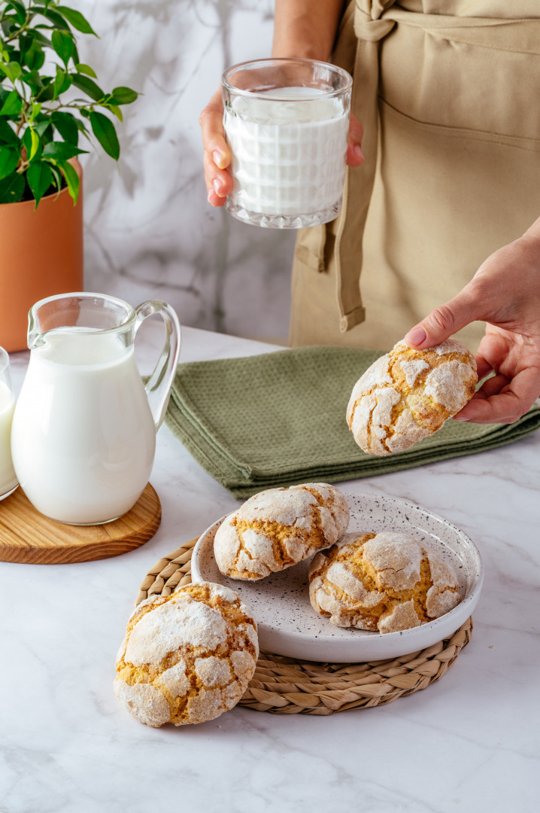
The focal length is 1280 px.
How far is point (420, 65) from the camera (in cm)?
102.0
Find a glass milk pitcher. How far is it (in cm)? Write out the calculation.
Position in the image: (89, 407)
Endpoints: (73, 522), (104, 295)
Size in the image = √((104 - 73)² + (522 - 295)²) = 229 px
True size ≈ 14.4 cm
Distance = focal length × true size / size in the image = 1280 × 14.4 / 229 = 80.5 cm
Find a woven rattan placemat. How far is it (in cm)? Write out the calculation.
Position in the image: (321, 678)
Endpoints: (135, 602), (428, 685)
Size in the image = √((428 - 135)² + (685 - 602)²) = 305 px
True size ≈ 16.9 cm
Distance = focal length × true size / size in the image = 1280 × 16.9 / 305 = 70.9 cm
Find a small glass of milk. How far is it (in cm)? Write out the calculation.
Position in the image: (286, 140)
Endpoints: (286, 60), (286, 227)
Size in the image = 227 - 60 = 167 px
True size ≈ 12.0 cm
Distance = focal length × true size / size in the image = 1280 × 12.0 / 167 = 92.0 cm
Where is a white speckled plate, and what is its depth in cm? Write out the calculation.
Position in the image: (313, 628)
Endpoints: (194, 579), (481, 567)
Size in the image = √((481 - 194)² + (579 - 567)²) = 287 px
True size ≈ 17.0 cm
Distance = focal length × true size / size in the image = 1280 × 17.0 / 287 = 75.8 cm
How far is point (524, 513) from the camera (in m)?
0.89
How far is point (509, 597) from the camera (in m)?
0.80
